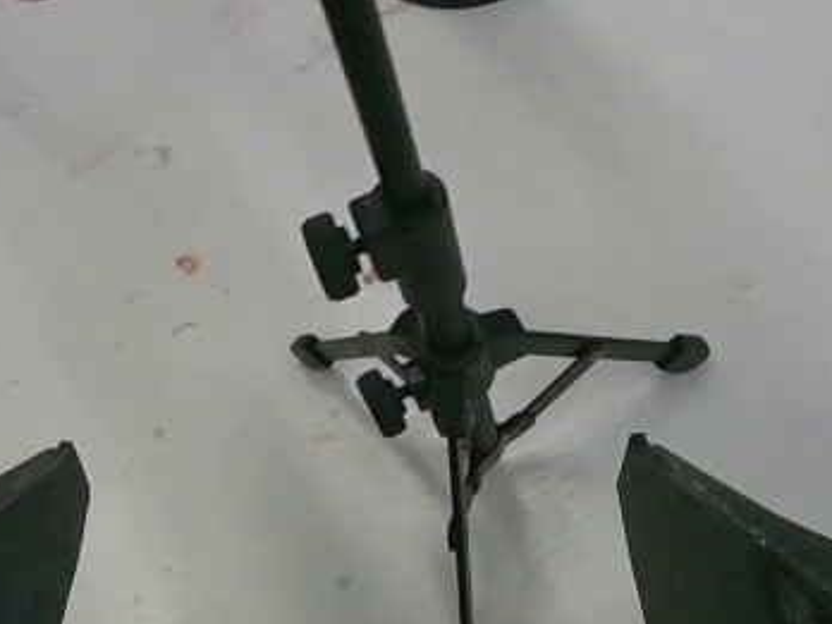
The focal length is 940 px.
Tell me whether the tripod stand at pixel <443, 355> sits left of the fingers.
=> no
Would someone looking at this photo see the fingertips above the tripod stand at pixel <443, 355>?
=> no
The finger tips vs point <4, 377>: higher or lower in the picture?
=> lower
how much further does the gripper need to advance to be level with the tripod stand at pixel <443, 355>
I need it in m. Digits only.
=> 0.092
